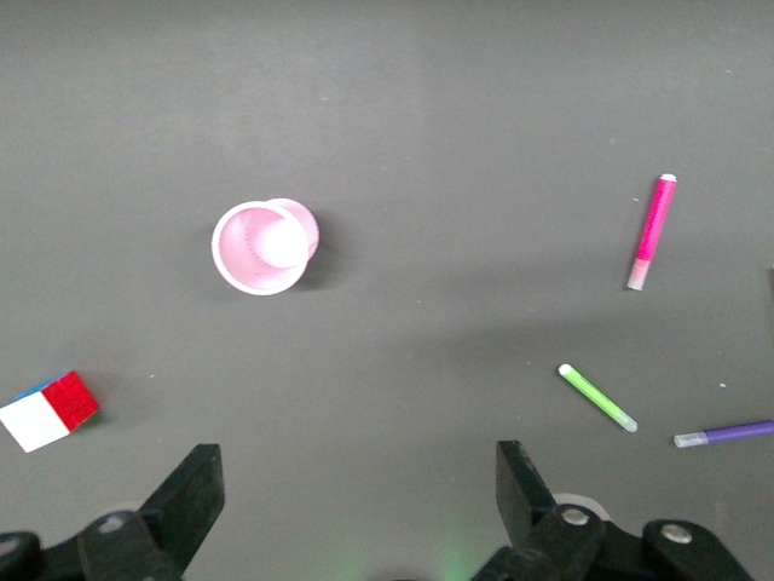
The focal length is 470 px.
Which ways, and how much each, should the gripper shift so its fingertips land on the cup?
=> Left 13.5 centimeters, up 9.1 centimeters, forward 38.1 centimeters.
